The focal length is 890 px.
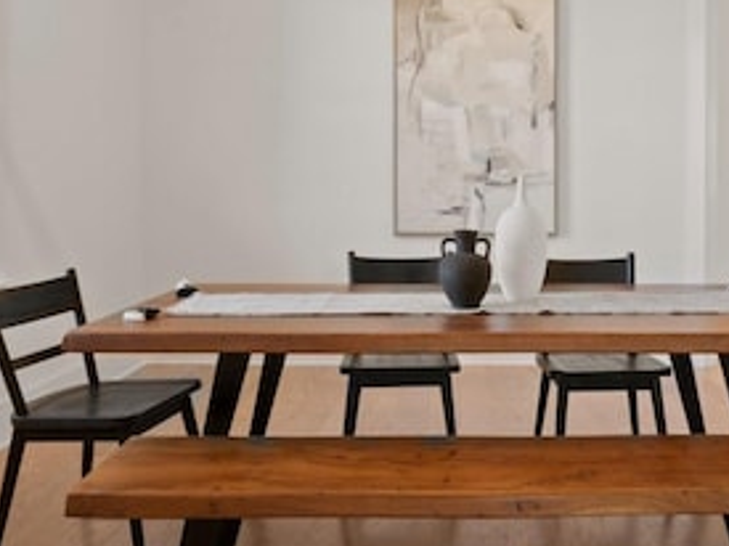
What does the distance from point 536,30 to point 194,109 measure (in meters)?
2.12

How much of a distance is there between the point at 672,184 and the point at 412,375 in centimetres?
269

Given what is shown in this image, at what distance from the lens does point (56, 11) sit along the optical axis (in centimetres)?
436

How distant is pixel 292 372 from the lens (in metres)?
5.36

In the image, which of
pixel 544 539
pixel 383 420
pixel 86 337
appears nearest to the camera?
pixel 86 337

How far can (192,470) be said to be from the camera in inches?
86.8

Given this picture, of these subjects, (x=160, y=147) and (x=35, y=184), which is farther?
(x=160, y=147)

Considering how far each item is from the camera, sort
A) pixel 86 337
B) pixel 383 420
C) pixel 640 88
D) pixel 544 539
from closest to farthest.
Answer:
1. pixel 86 337
2. pixel 544 539
3. pixel 383 420
4. pixel 640 88

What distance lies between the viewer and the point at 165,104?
550 cm

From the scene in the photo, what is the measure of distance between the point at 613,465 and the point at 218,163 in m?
3.85

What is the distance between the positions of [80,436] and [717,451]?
1.75 m

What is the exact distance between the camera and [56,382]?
4.55 metres

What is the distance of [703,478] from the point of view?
2.02 meters

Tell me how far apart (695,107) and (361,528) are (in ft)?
11.0

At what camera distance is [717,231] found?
16.9 ft

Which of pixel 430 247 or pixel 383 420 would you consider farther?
pixel 430 247

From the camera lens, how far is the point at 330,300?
9.43ft

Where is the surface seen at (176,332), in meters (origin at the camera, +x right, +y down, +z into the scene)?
(-0.48, 0.15, 2.42)

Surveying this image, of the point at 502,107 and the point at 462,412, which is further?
the point at 502,107

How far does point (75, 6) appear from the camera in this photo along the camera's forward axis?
4558 millimetres

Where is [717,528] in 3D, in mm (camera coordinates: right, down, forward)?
(1146, 823, 2880)

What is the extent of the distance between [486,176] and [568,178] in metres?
0.50

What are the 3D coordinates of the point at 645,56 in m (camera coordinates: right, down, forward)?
(1.69, -1.30, 5.11)
